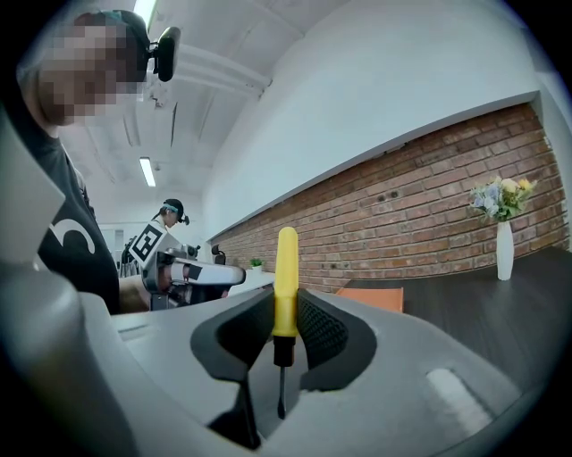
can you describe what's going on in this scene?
a gripper is holding a yellow-handled tool, seen close up over a light surface. two people wearing headgear are on the left, in a bright room with a white ceiling. a brick wall runs along the back, and a vase of flowers stands on a dark surface to the right.
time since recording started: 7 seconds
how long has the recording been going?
it's been going for 7 seconds.
Along the camera's viewing axis, how much farther is pixel (349,170) than the point near (287,277)? Answer in a sentence.
From the viewpoint, pixel (349,170) is farther than the point near (287,277) by approximately 64 cm.
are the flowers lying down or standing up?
standing up in a vase
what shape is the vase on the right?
it's a tall, slender vase with a rounded, roughly cylindrical body.
